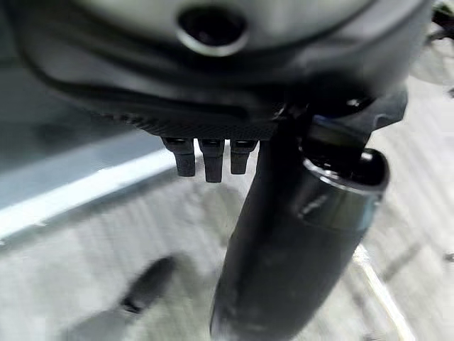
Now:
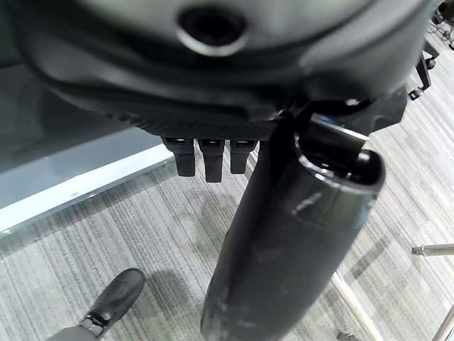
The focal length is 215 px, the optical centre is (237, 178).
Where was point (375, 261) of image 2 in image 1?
[405, 266]
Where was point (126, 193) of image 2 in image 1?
[158, 182]
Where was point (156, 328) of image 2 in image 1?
[183, 317]
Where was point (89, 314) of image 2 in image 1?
[122, 301]
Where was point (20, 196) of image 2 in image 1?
[61, 181]
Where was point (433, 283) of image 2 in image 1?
out of view
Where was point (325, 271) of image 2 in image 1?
on the gripper
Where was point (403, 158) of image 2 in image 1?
[440, 159]
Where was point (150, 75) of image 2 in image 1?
on the gripper
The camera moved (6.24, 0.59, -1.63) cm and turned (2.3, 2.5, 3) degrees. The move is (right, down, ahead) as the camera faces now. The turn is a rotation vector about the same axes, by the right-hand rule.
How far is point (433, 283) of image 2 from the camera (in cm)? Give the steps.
In image 1: out of view, so can't triangulate
Estimated depth ≈ 72.6 cm
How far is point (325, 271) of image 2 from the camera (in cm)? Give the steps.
In image 1: it moves with the camera, so can't triangulate
Estimated depth ≈ 6.1 cm
